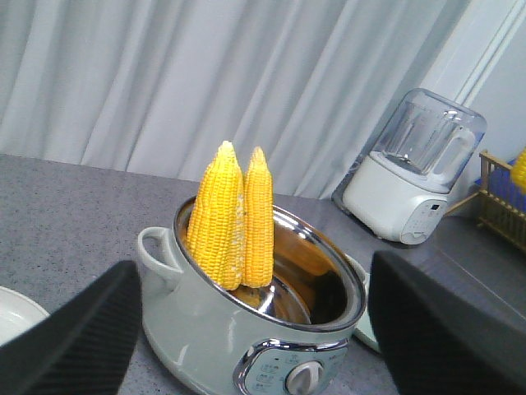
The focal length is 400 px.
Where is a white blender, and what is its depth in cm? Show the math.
Pixel: (397, 192)
Opposite edges: (375, 232), (455, 103)
Span in pixels = √((455 − 375)² + (232 − 103)²) = 152 px
Real span ≈ 35.7 cm
Distance from the camera = focal length × real span ÷ span in pixels = 400 × 35.7 ÷ 152 = 93.9 cm
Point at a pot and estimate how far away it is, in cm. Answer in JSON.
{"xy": [274, 339], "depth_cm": 37.0}
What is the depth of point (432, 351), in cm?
8.4
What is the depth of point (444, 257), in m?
1.094
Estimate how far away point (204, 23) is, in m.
0.698
